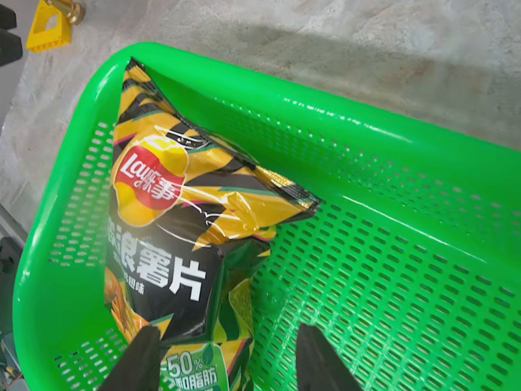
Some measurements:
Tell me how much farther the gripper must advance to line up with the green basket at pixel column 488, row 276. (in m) 0.078 m forward.
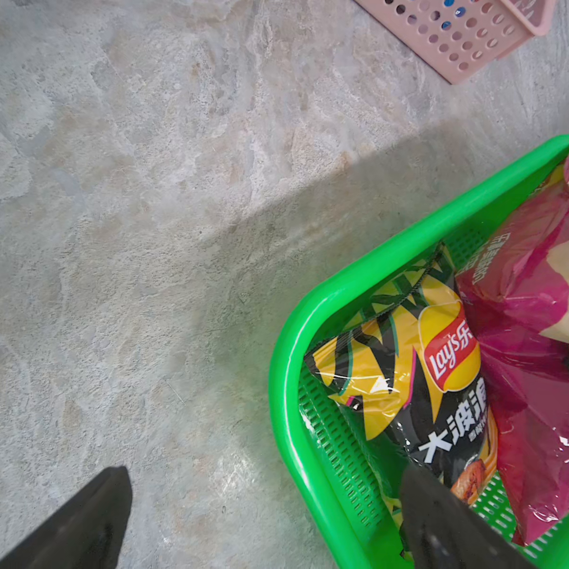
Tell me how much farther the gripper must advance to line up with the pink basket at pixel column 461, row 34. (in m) 0.325 m forward.
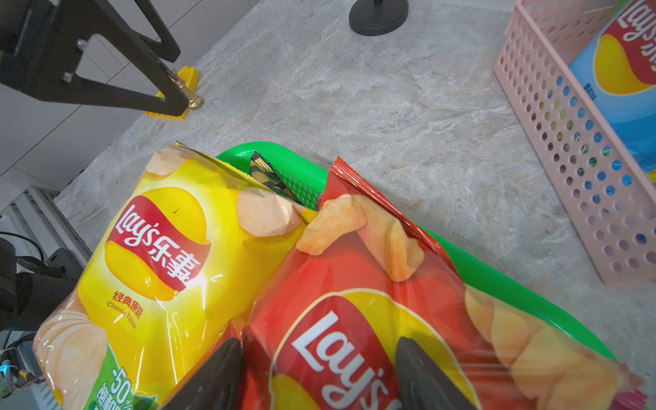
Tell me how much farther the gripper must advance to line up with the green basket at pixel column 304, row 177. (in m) 0.157 m forward.
